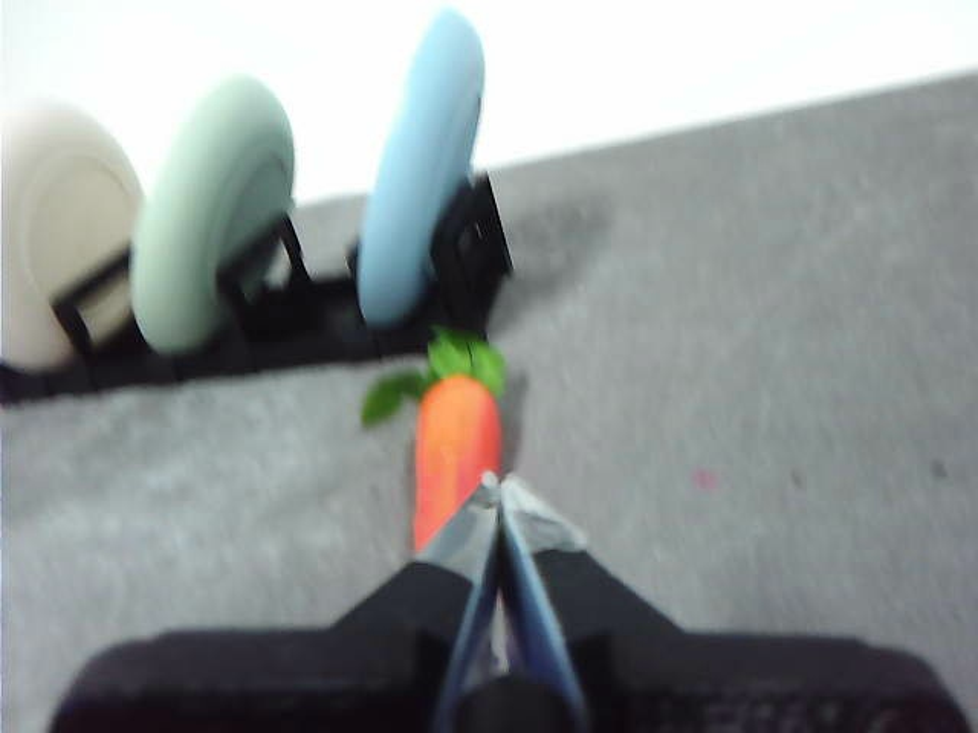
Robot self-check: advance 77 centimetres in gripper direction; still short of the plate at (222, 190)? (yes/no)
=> no
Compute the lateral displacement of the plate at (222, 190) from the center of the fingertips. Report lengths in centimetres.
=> 16.9 centimetres left
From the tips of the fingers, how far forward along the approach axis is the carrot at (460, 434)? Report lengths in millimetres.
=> 169 millimetres
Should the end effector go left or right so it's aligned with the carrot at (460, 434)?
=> left
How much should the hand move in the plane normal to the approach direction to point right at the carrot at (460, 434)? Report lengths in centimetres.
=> 1.8 centimetres left and 7.3 centimetres down
